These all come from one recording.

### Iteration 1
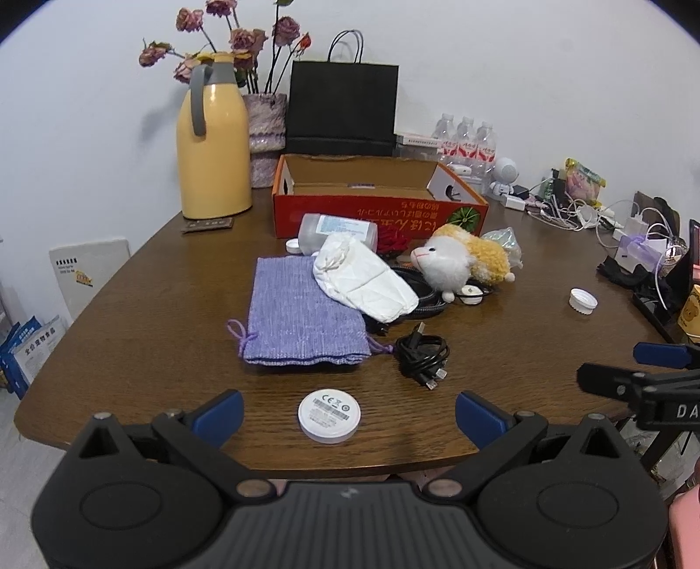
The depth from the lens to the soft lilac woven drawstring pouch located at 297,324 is 243mm.
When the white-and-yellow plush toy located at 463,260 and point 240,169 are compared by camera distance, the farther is point 240,169.
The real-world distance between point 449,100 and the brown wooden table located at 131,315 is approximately 897mm.
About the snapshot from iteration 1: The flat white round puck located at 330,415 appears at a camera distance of 204mm.

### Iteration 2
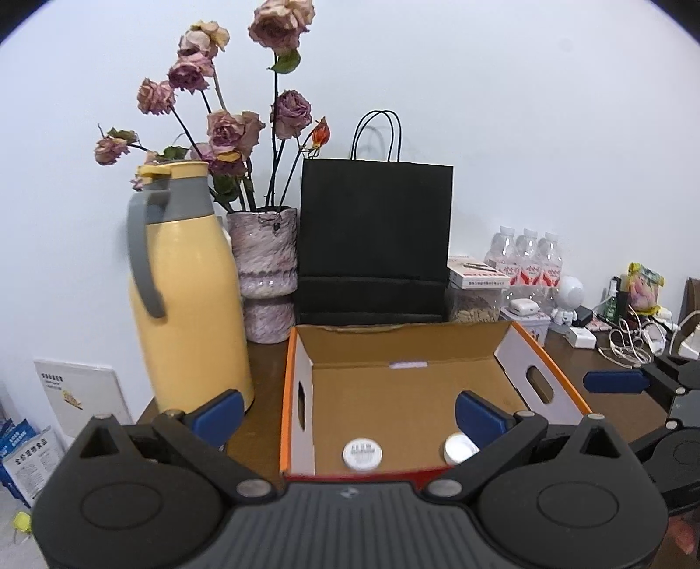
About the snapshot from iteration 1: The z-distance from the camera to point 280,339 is 231mm.

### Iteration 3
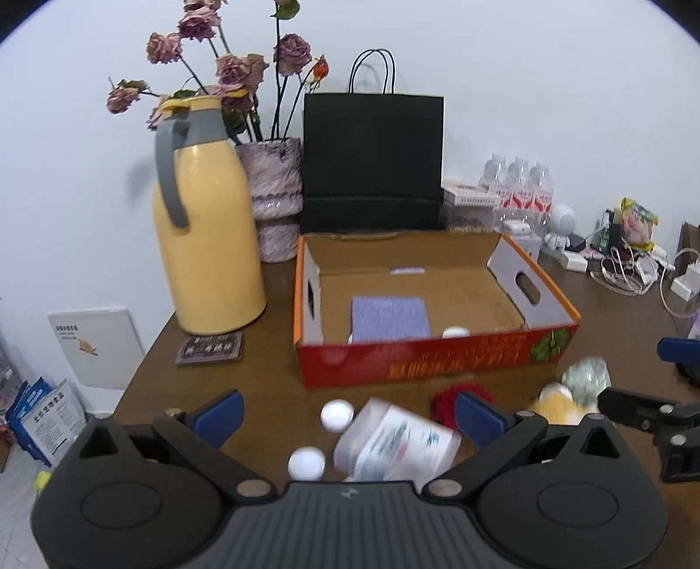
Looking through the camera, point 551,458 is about 78mm away.
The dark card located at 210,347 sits 391mm from the camera.
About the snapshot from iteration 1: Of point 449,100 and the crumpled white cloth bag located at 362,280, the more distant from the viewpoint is point 449,100.

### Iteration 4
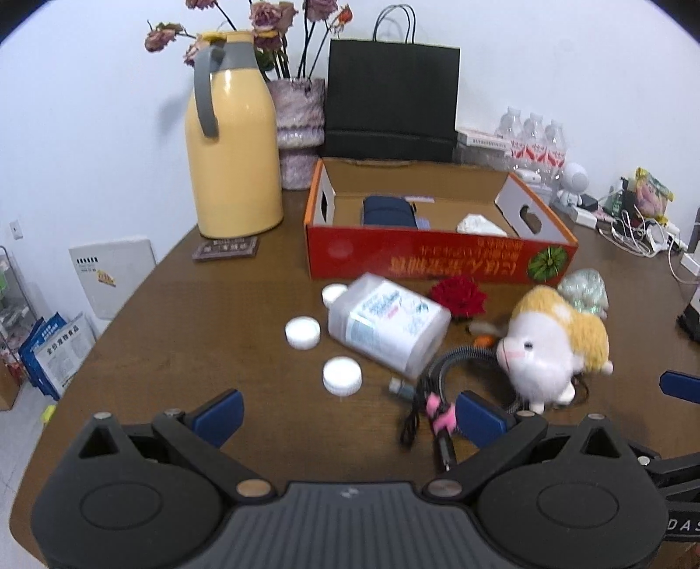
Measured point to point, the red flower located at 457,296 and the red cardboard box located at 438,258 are 62mm apart.
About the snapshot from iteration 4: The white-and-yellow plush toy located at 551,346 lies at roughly 200mm from the camera.
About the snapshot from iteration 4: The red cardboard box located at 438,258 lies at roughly 341mm from the camera.
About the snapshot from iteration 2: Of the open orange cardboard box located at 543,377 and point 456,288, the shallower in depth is the open orange cardboard box located at 543,377.
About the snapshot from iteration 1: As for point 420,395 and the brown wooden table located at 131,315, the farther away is the brown wooden table located at 131,315.
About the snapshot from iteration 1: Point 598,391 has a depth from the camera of 146mm.
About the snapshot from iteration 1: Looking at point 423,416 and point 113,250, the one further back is point 113,250.
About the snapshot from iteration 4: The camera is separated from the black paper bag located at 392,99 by 518mm.
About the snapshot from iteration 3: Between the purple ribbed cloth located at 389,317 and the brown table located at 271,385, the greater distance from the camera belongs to the purple ribbed cloth.
